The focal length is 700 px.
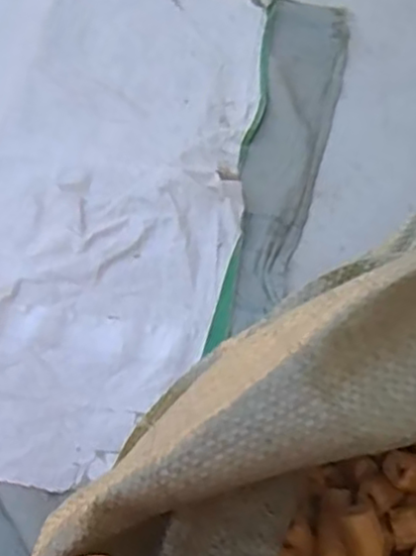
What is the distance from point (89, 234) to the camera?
1.03 m

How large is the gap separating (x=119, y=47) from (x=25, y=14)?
0.740 ft

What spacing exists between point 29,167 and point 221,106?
0.37 meters

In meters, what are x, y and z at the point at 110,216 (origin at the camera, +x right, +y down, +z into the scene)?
(-0.148, -0.093, 1.055)

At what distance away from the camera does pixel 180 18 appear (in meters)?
1.43

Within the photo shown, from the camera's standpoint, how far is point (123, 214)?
1.06 m

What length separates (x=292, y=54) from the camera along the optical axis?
1358mm

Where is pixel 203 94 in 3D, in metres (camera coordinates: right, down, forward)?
(-0.009, -0.331, 1.282)

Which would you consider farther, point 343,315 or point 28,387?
point 28,387

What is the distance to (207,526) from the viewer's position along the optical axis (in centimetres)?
33.0

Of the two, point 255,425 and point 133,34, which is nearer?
point 255,425

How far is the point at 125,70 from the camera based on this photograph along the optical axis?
1.32 metres

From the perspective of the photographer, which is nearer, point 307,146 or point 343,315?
point 343,315

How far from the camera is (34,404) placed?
848 mm

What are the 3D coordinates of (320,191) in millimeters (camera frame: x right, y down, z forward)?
(180, -138, 1151)

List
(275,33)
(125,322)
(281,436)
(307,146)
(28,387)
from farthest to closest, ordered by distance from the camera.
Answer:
(275,33), (307,146), (125,322), (28,387), (281,436)

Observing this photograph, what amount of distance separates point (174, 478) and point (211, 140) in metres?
0.98

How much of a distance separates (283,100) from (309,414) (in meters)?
1.08

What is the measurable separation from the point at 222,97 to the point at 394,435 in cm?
107.7

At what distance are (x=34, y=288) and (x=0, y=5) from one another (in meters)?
0.79

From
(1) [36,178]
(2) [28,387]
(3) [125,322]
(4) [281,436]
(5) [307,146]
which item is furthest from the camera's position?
(5) [307,146]

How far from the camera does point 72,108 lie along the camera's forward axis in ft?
4.08

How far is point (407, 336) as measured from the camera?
29.2 cm
